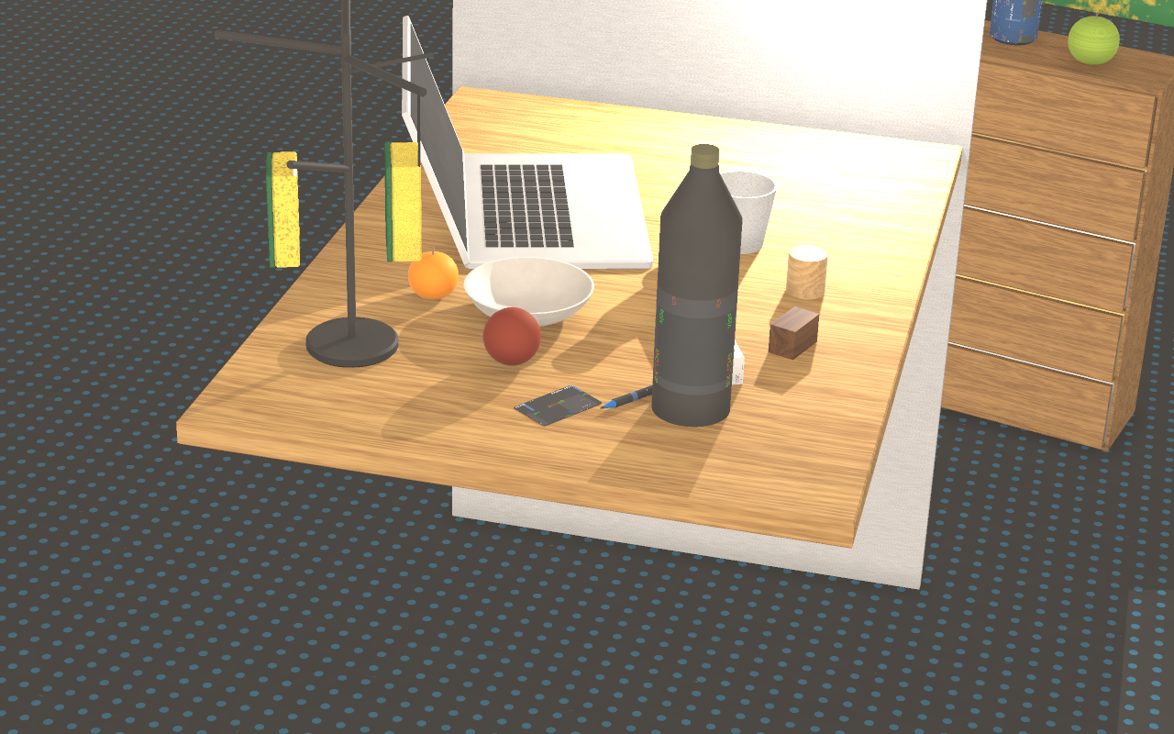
- camera-to-pixel [963, 713] distance (m): 3.36
- camera-to-bottle at [697, 296] distance (m): 2.48
- camera-to-bowl at [530, 287] distance (m): 2.83
